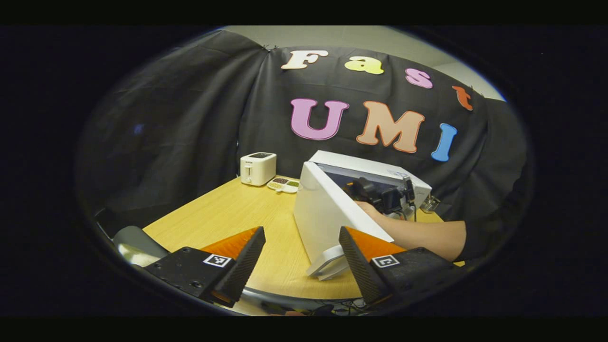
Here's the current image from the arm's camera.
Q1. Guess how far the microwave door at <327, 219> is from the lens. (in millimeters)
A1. 245

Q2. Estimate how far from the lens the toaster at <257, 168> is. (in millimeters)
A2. 655

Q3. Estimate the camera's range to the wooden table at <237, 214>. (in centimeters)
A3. 45.9

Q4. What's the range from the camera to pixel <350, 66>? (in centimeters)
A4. 59.2

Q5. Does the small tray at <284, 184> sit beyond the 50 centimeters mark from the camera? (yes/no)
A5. Yes.

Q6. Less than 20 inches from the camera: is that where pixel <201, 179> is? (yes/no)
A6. No.

